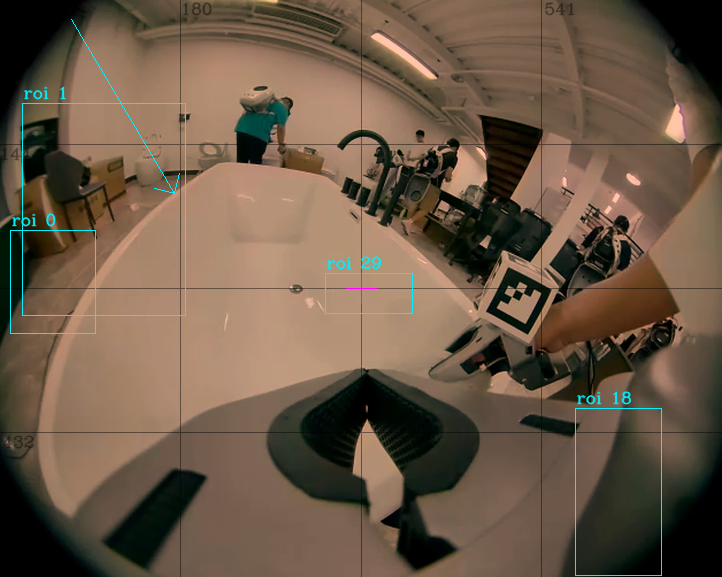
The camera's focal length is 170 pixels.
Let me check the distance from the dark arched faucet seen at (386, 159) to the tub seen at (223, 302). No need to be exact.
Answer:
85 centimeters
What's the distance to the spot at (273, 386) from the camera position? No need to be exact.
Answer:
48 centimeters
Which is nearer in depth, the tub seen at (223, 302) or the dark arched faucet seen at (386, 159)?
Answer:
The dark arched faucet
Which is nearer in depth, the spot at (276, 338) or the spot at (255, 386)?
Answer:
The spot at (255, 386)
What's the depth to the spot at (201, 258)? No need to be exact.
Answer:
73 centimeters
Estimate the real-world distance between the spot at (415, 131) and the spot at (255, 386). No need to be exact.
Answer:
487 centimeters
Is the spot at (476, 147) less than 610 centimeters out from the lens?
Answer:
Yes
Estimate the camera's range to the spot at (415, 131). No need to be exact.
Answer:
301 centimeters
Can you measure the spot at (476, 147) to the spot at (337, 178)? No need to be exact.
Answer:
401 centimeters
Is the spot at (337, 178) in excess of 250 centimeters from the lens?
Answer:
Yes
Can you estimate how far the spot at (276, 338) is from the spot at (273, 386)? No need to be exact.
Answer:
19 centimeters
